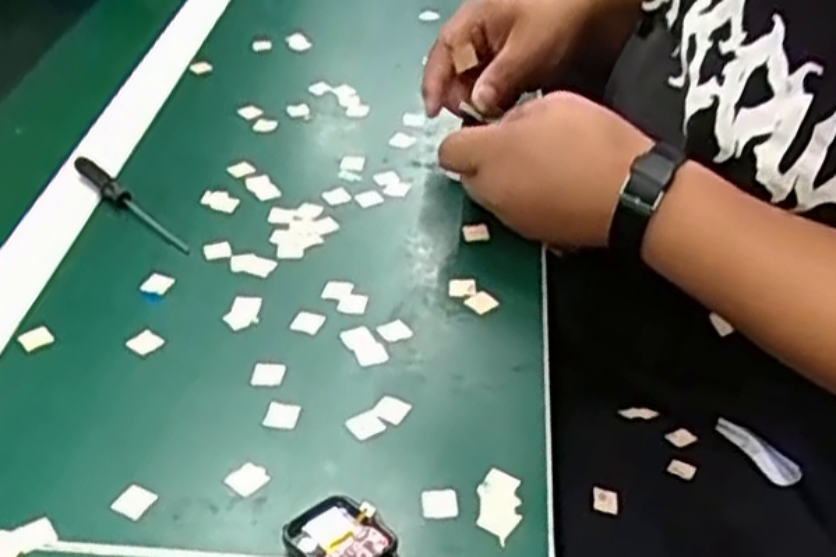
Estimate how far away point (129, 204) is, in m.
0.616
